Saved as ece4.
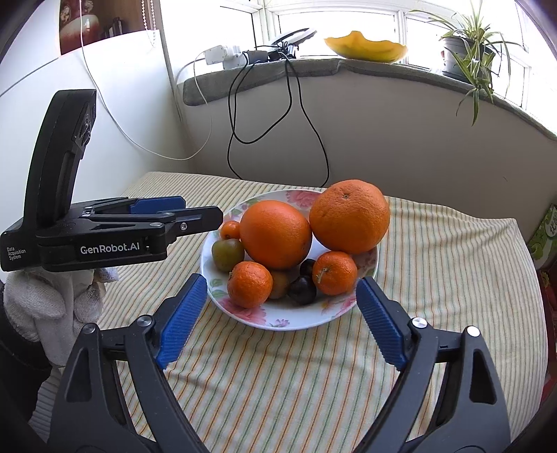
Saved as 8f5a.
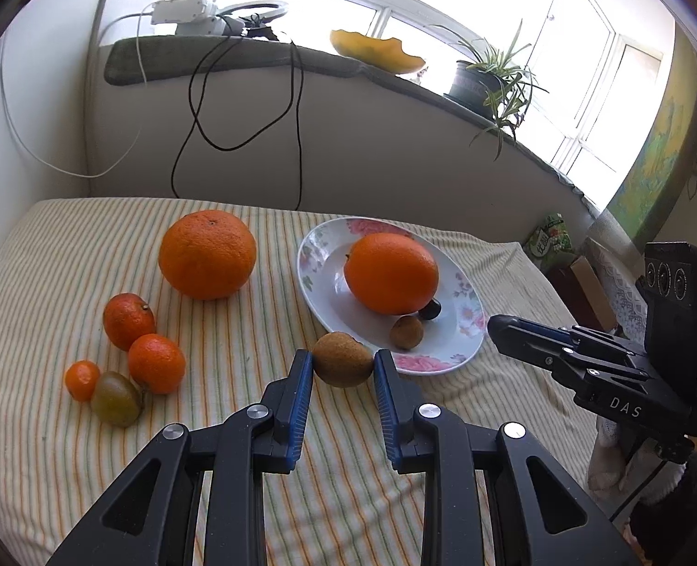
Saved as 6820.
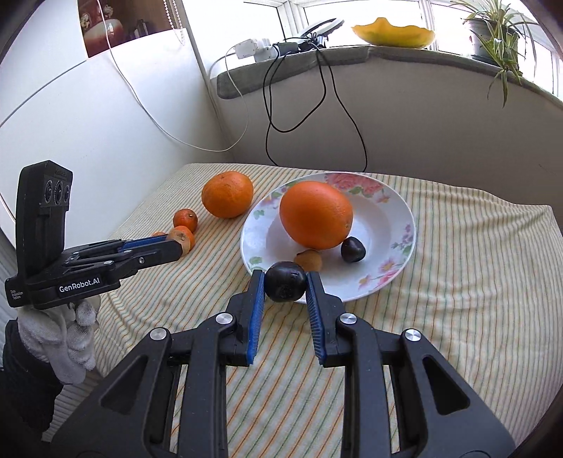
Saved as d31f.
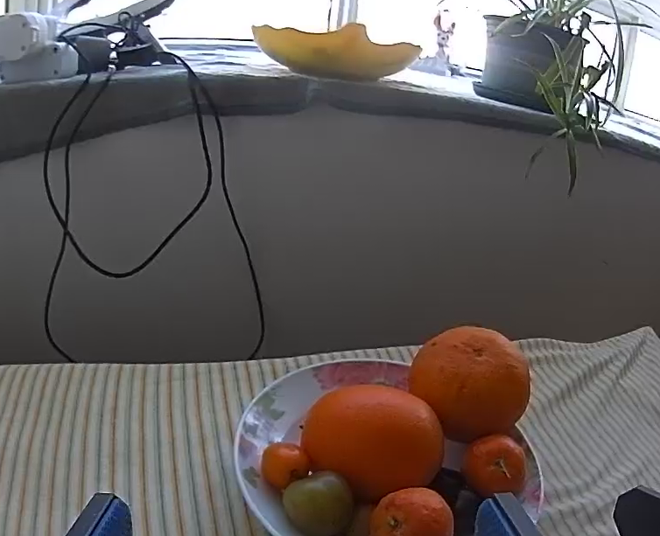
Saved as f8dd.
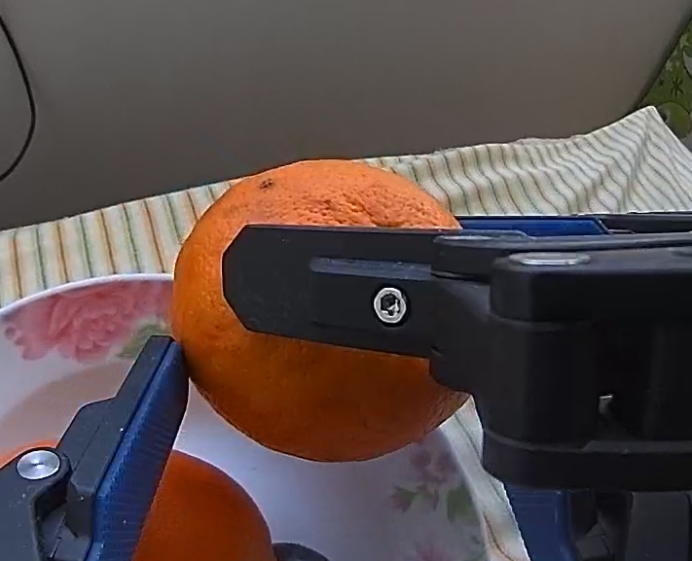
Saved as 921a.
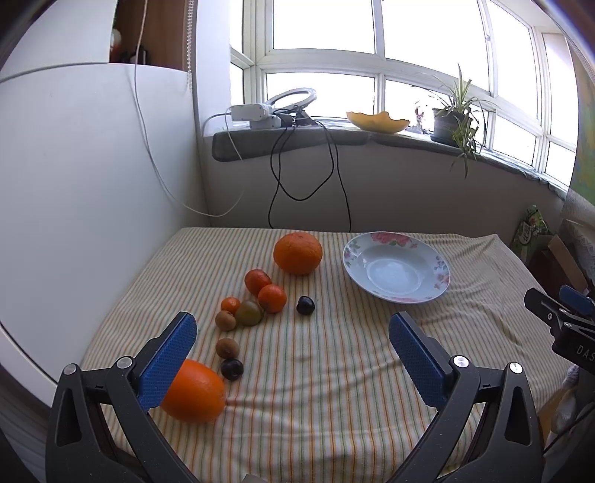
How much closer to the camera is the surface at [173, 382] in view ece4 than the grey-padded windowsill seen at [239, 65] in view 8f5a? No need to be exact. 16 cm
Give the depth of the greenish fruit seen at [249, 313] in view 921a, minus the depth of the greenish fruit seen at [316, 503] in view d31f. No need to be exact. 3 cm
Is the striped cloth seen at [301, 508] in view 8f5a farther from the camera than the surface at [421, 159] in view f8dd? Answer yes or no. no
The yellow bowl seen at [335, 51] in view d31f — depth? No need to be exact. ~50 cm
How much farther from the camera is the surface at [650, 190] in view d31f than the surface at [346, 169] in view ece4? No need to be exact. 19 cm
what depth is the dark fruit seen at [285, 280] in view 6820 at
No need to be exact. ~10 cm
